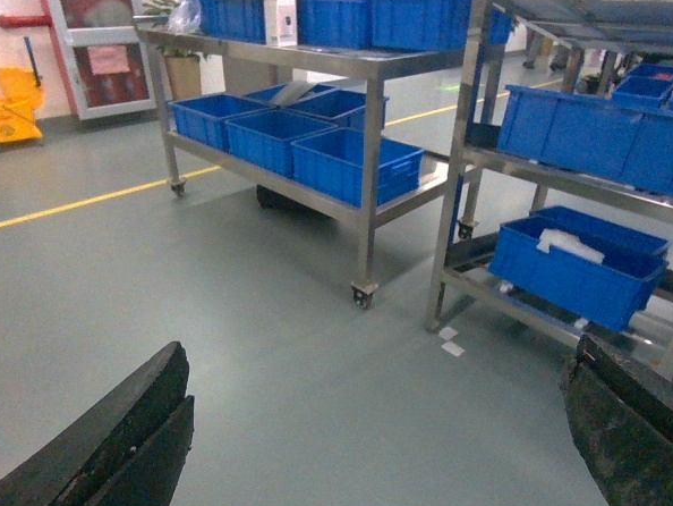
pixel [567, 291] or pixel [474, 266] nearer to camera
Answer in a sentence.
Pixel [567, 291] is closest.

Distance of pixel [542, 244] relative to pixel [110, 469]? In meters, please. No need to be exact. Tell me briefly.
Best guess: 1.4 metres.

Need to know the nearer one: pixel [561, 0] or pixel [110, 469]. Answer in a sentence.
The closer one is pixel [110, 469].

What's the camera depth reading for pixel [542, 244]? In meters, please. No need to be exact. Answer in a sentence.
It's roughly 1.4 metres from the lens.

Is pixel [612, 289] less than 0.5 metres away from where the picture was taken?
No.

